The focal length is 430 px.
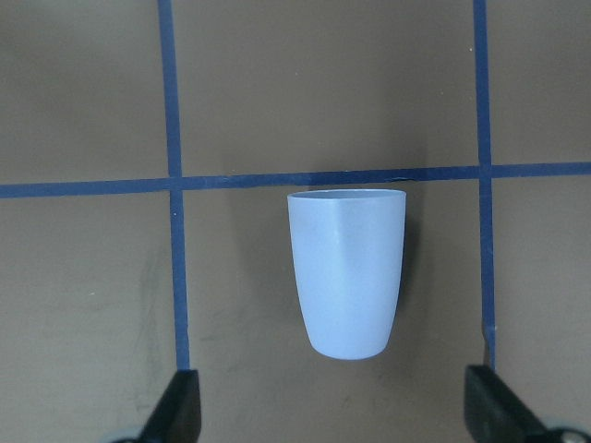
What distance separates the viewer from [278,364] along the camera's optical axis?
33.2cm

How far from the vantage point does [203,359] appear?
329mm

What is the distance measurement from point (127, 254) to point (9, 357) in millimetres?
120

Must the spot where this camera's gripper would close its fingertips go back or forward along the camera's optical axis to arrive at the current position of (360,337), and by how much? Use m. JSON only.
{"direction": "forward", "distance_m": 0.113}

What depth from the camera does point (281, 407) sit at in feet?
1.094

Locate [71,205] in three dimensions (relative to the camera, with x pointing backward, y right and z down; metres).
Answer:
(-0.320, -0.168, -0.013)

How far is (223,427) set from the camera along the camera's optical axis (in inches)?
13.09

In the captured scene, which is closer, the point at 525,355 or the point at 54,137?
the point at 54,137

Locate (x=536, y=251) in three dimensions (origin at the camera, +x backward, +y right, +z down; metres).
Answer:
(-0.334, 0.187, 0.022)

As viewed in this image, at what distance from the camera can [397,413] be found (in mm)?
337

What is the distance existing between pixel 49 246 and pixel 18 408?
127 mm

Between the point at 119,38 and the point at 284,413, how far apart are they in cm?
30.9

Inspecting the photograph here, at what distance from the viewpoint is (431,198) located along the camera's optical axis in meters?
0.329

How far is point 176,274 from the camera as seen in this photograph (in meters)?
0.325

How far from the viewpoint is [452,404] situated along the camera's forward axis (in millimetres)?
338

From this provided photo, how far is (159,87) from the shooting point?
0.317 metres

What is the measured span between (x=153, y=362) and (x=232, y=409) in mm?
71

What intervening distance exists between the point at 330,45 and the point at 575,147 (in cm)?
20.5

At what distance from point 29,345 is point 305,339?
8.27 inches

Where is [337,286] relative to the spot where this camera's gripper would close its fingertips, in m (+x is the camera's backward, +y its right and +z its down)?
(-0.105, 0.013, -0.018)

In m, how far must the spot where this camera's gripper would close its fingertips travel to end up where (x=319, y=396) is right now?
0.190

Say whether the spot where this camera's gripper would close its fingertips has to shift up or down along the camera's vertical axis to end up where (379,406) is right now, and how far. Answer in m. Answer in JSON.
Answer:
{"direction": "down", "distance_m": 0.086}

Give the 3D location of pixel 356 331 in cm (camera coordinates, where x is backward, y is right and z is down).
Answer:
(-27.2, 3.8, 6.9)

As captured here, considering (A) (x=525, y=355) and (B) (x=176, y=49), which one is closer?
(B) (x=176, y=49)
